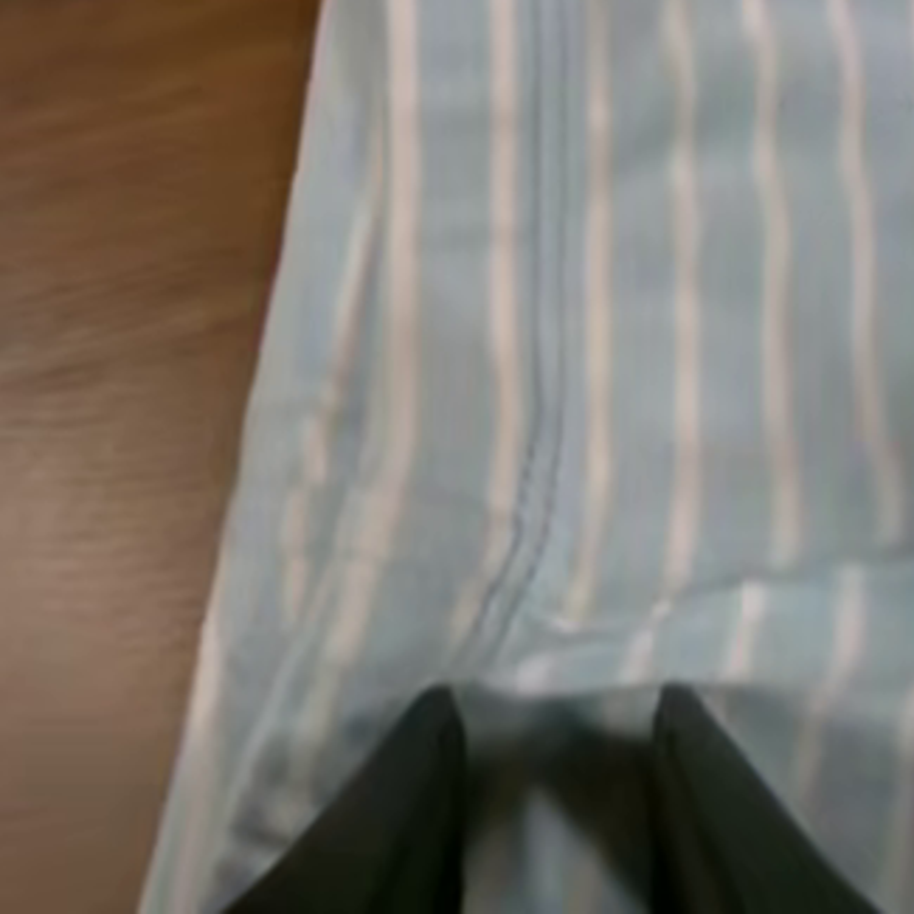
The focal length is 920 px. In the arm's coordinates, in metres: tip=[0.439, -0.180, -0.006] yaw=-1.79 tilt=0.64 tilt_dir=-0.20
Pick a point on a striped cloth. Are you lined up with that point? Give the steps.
Striped cloth: pixel (859, 381)
Where the gripper would land if lowered straight down: (555, 731)
Offset right in the picture ≈ 0.033 m
Offset up in the picture ≈ 0.038 m
Picture right, in the arm's axes = (cos(yaw), sin(yaw)) = (cos(-1.79), sin(-1.79)) = (-0.217, -0.976)
Picture up, in the arm's axes = (-sin(yaw), cos(yaw)) = (0.976, -0.217)
Move = offset right × picture right + offset up × picture up = 0.033 × (-0.217, -0.976) + 0.038 × (0.976, -0.217) = (0.030, -0.040) m
New position = tip + move = (0.439, -0.180) + (0.030, -0.040) = (0.469, -0.220) m
Distance to move = √(0.030² + (-0.040)²) = 0.050 m
Lined up (within 0.02 m)? 0.050 ≥ 0.02, so no
